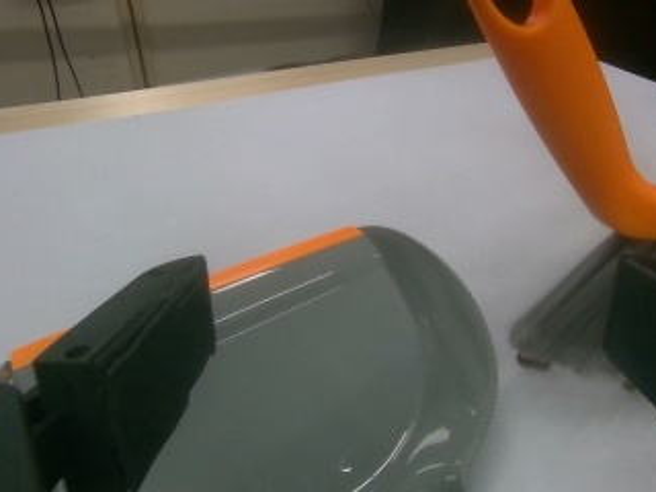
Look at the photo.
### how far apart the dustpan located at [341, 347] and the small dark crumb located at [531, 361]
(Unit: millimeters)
91 millimetres

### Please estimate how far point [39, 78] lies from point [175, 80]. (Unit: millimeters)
364 millimetres

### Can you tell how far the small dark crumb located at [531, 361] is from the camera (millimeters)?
204 millimetres

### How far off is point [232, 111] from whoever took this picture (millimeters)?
387 millimetres

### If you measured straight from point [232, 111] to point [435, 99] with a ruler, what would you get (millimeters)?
201 millimetres

